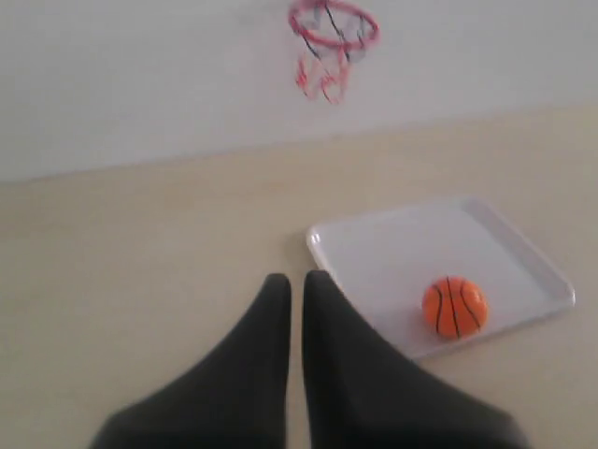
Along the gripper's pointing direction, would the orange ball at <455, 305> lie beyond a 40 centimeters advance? nope
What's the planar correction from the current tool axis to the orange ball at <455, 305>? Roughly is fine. Shift 15 centimeters to the right and 17 centimeters down.
